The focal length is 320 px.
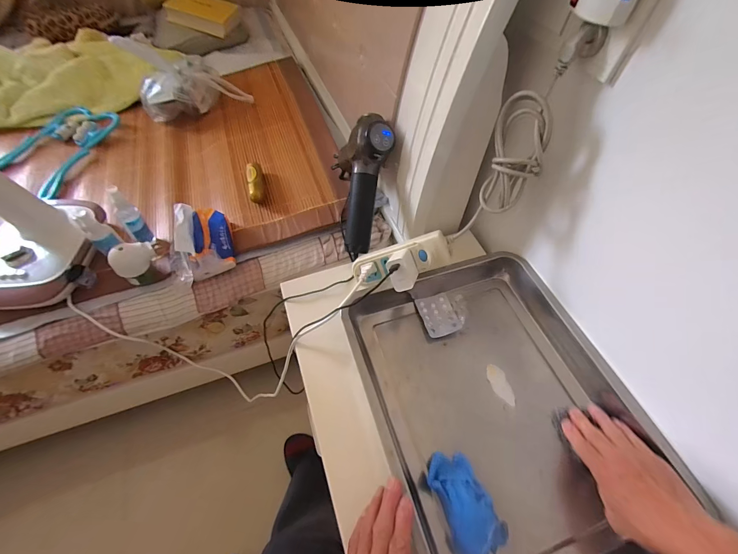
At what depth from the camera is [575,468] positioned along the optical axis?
1.456ft

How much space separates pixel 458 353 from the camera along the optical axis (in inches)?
21.15

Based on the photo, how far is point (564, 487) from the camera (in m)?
0.441

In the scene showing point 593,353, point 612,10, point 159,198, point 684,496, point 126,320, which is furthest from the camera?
point 159,198

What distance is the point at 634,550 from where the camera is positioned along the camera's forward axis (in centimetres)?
38.5

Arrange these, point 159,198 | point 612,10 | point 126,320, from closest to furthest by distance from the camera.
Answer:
point 612,10 → point 126,320 → point 159,198

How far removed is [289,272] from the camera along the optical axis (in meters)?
0.680

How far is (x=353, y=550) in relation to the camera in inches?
14.64

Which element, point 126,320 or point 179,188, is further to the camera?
point 179,188

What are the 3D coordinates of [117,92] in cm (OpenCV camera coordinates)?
(-78.6, -57.6, 101.0)

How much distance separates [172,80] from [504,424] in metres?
1.128

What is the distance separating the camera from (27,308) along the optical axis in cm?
62.9

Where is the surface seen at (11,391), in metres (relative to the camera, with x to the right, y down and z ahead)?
(-0.720, 0.231, 0.653)

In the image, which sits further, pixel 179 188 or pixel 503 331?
pixel 179 188

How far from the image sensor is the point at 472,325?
0.558 metres

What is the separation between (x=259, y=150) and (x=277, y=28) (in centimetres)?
97.4

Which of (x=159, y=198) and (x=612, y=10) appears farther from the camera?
(x=159, y=198)

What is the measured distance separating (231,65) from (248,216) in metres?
0.788

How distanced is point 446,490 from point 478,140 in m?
0.508

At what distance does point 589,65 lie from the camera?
381mm

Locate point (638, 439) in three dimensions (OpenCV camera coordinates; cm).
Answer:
(35.0, 21.1, 42.1)

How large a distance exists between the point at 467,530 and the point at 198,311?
1.883 ft

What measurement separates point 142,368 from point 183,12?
125.0 cm
